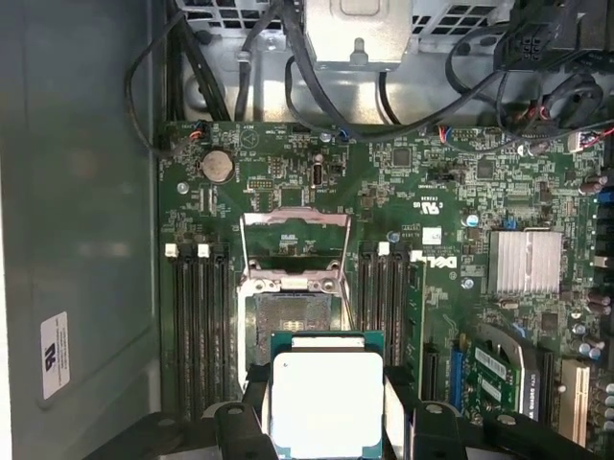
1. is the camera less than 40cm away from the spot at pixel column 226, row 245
Yes.
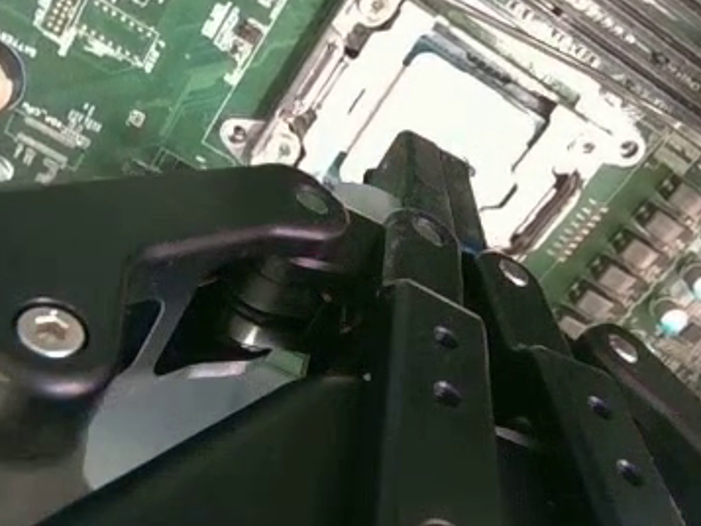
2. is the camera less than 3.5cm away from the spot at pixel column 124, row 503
No.
